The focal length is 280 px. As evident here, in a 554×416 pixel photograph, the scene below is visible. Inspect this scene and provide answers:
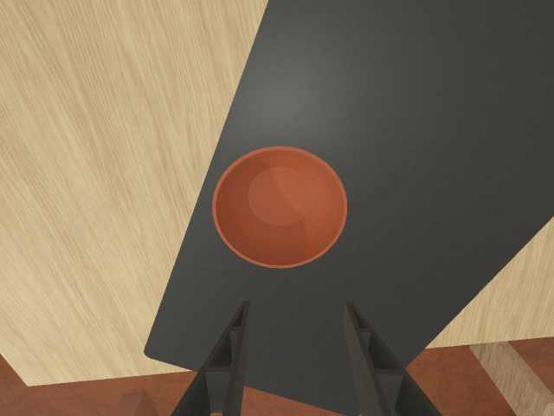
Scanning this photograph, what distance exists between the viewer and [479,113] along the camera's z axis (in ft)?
0.828

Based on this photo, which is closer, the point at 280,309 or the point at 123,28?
the point at 123,28

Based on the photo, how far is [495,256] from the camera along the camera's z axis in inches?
12.45

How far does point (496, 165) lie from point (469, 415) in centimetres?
231.6

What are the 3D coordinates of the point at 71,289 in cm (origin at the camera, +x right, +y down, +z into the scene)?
(-25.1, 9.9, 34.6)

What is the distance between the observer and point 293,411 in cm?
182.7

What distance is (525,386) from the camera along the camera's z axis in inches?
45.97

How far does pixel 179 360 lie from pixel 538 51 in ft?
1.693

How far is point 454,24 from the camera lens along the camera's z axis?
0.224 m

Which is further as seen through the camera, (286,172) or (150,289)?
(150,289)

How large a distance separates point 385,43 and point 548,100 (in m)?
0.155

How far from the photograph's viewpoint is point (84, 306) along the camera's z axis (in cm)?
35.7

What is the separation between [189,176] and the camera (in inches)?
11.10

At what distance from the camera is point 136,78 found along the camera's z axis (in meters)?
0.245

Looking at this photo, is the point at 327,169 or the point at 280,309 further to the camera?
the point at 280,309

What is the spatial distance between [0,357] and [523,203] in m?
2.457

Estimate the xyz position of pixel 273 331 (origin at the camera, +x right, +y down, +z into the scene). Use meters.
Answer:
(-0.005, 0.162, 0.370)

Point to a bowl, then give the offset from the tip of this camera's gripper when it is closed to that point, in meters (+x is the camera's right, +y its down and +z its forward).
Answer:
[280, 207], offset (-0.008, -0.056, 0.139)
